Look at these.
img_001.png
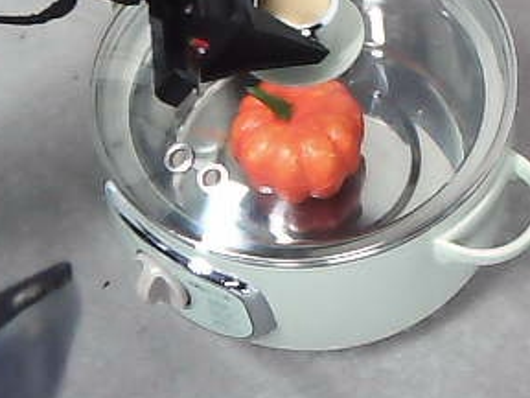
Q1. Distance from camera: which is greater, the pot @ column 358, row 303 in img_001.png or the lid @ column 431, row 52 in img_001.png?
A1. The lid is further.

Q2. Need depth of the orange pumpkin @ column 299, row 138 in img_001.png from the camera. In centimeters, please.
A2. The depth is 48.2 cm.

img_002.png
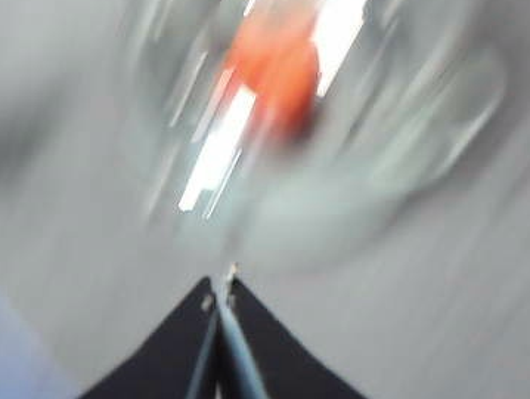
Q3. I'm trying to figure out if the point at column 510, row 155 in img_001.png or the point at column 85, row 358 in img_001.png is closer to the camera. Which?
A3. The point at column 510, row 155 in img_001.png is closest.

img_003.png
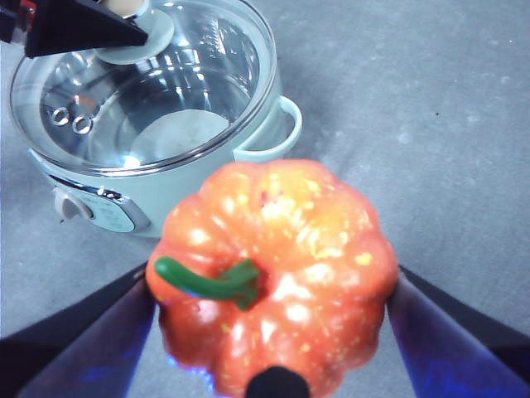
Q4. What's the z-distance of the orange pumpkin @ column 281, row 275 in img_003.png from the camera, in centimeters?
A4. Roughly 9.7 cm from the viewpoint.

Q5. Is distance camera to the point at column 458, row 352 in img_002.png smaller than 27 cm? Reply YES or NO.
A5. NO

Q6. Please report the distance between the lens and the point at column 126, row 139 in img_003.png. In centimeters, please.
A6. Depth: 44.3 cm.

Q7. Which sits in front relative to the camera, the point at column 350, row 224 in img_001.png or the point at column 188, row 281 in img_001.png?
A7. That would be the point at column 188, row 281 in img_001.png.

